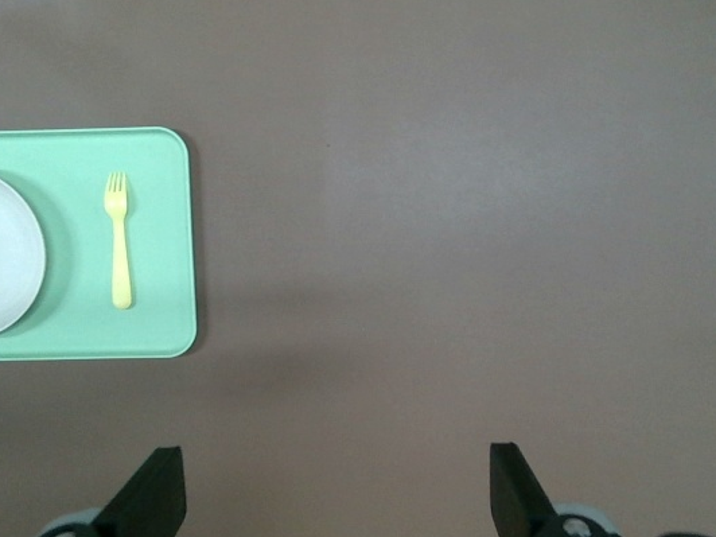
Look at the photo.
[INFO] depth reading for the fork at (119,242): 60.9 centimeters
[INFO] depth reading for point (678,499): 61.8 centimeters
[INFO] depth reading for point (220,158): 60.0 centimeters
[INFO] depth reading for point (502,146): 58.6 centimeters
[INFO] depth reading for point (341,485): 63.1 centimeters
